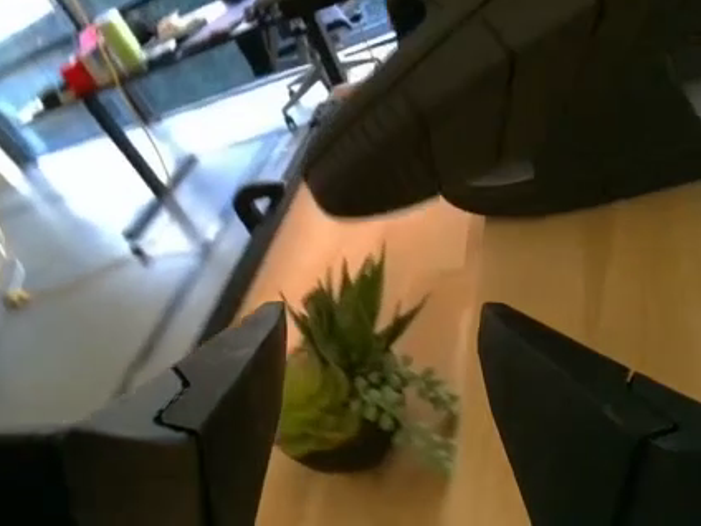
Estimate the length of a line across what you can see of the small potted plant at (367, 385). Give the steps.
Actual size ≈ 13.8 cm
Edge pixels: (367, 258), (367, 467)
Size in pixels = 467 - 258 = 209 px
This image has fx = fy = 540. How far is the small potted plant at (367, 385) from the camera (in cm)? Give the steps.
Depth = focal length × actual size / size in pixels = 540 × 13.8 / 209 = 35.7 cm
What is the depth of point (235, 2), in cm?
248.4
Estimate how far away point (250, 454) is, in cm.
7.6
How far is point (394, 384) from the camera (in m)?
0.341
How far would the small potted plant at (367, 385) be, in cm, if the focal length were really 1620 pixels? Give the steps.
Depth = focal length × actual size / size in pixels = 1620 × 13.8 / 209 = 107.0 cm
